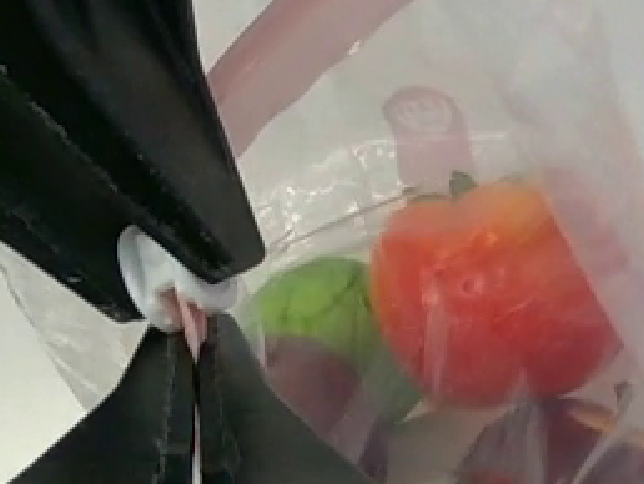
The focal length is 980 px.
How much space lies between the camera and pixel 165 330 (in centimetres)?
12.9

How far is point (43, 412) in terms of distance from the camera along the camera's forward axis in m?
0.460

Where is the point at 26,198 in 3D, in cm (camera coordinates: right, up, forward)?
(-3.6, 0.5, 11.7)

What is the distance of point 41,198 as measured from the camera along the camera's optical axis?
4.67 inches

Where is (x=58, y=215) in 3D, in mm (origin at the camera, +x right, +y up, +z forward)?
(-33, 3, 121)

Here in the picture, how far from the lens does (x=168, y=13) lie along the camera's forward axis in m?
0.129

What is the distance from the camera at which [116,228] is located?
12.8 cm

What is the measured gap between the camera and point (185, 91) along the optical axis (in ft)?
0.418

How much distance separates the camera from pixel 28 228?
0.389 ft

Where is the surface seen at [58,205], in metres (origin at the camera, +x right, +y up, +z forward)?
(-0.033, 0.005, 0.121)

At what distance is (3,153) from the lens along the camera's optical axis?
115mm

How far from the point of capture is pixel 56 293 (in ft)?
1.578
